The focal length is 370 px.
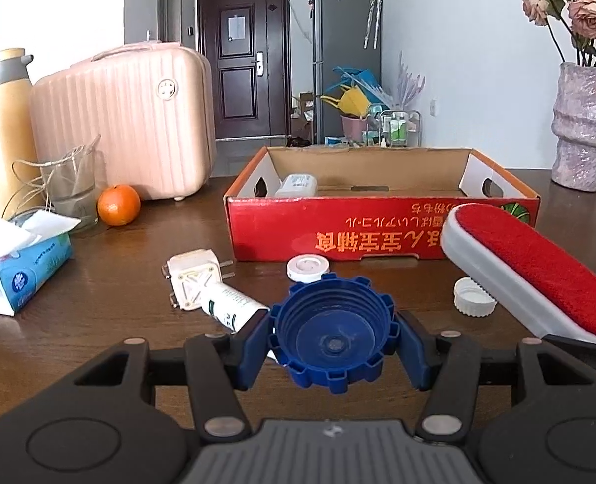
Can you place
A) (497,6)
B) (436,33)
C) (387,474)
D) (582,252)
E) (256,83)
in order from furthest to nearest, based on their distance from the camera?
(256,83)
(436,33)
(497,6)
(582,252)
(387,474)

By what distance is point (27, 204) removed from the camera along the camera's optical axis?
0.53 metres

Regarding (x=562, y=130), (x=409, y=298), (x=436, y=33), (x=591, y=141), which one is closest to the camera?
(x=409, y=298)

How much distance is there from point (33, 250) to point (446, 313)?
0.42m

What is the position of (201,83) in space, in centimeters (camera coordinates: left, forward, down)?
(14.8, 50.6, -23.4)

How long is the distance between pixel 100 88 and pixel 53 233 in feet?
0.79

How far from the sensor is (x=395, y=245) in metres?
0.36

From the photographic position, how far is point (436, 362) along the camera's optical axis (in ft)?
0.32

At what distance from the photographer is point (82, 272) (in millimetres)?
378

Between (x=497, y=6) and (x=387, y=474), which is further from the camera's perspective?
(x=497, y=6)

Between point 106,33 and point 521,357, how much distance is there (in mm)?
2989

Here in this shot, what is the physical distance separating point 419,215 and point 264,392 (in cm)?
21.9

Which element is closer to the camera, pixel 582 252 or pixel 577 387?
pixel 577 387

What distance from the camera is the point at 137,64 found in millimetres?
450

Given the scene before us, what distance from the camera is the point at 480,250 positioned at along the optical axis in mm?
182

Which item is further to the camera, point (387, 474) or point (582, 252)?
point (582, 252)

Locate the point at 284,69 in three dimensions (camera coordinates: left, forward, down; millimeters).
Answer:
(206, 4382, -2184)

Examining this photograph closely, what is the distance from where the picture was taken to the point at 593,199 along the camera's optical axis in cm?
50.5

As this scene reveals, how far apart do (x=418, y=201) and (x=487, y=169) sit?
0.664ft

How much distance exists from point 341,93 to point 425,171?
96.67 inches

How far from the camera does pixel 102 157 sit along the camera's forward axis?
19.94 inches

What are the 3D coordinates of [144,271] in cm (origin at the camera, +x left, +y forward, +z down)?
(16.7, 37.9, 3.2)

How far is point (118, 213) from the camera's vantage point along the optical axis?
0.47 meters
